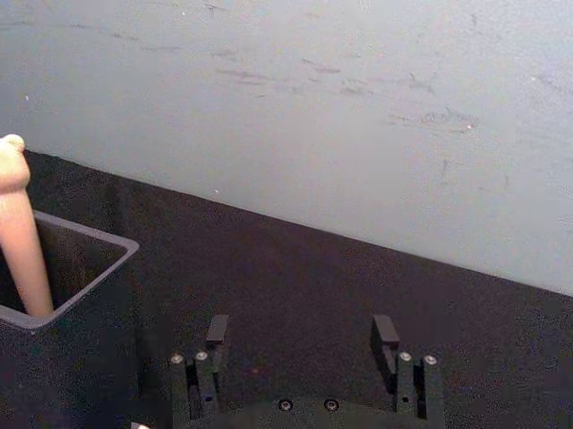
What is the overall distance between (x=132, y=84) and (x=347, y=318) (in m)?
0.37

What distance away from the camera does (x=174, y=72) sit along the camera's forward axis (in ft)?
1.33

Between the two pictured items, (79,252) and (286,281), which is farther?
(286,281)

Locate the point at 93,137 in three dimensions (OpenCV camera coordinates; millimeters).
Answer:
(-260, -106, 478)

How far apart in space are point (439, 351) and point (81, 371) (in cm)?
27.0

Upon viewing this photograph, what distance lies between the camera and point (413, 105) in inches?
13.87

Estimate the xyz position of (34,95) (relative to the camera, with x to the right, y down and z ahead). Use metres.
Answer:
(-0.340, -0.163, 0.475)

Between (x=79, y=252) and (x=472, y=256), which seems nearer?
(x=79, y=252)

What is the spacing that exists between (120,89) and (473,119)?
0.41m

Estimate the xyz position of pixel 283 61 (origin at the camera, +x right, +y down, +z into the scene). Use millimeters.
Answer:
(-1, -162, 369)

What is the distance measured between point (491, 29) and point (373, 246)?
0.24 metres

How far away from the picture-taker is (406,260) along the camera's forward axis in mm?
396

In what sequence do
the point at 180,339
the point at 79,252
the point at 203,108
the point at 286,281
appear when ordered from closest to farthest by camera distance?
the point at 79,252 → the point at 180,339 → the point at 286,281 → the point at 203,108

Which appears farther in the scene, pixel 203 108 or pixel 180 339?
pixel 203 108

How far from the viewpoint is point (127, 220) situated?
0.39 meters

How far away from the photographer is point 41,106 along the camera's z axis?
0.48 m

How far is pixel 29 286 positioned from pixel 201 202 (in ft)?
0.96

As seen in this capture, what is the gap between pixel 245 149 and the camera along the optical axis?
1.390 feet

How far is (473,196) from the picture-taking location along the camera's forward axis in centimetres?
37.4

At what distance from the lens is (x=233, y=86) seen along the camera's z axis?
15.54 inches

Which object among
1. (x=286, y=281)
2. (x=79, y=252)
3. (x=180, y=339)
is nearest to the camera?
(x=79, y=252)

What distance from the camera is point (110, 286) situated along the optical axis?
0.13 meters

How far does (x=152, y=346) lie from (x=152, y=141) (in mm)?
283
